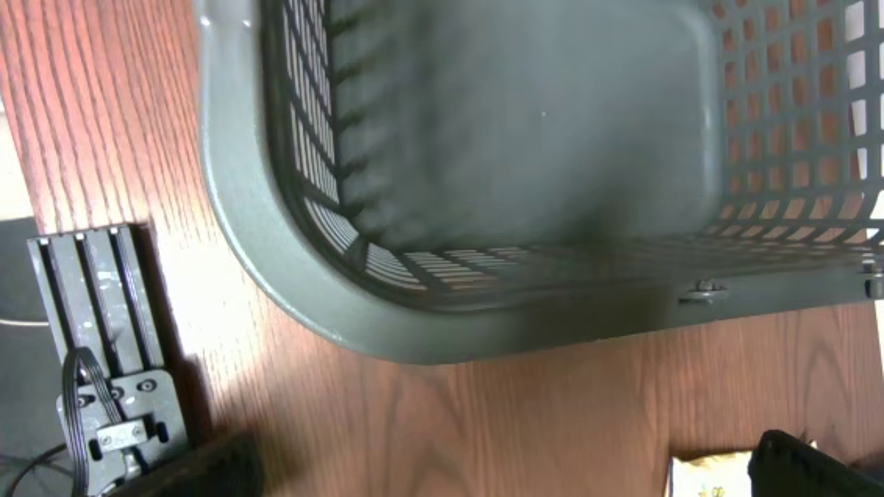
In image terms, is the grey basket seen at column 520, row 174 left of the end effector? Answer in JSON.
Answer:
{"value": false}
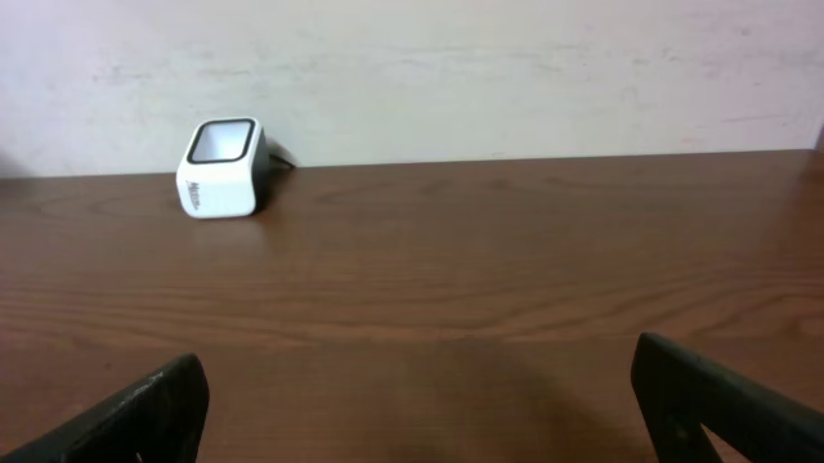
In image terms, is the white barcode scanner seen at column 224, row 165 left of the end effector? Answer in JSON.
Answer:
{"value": true}
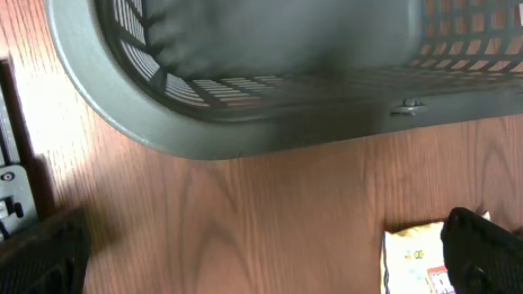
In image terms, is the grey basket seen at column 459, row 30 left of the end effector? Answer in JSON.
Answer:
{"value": false}
